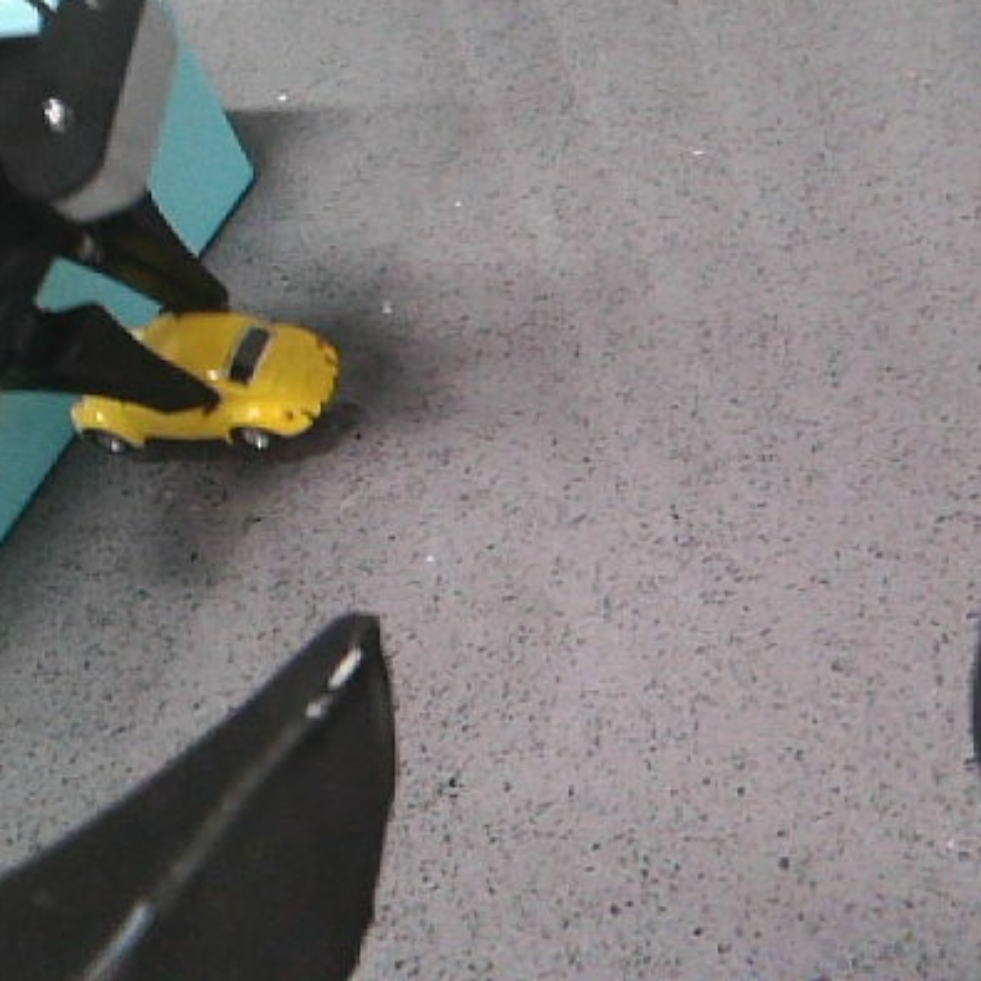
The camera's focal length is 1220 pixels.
In image terms, is the yellow beetle left of the end effector? True or false?
=> true
fingertips to the yellow beetle, forward component along the gripper's pointing direction only (centimetres)?
=> 31.3 centimetres
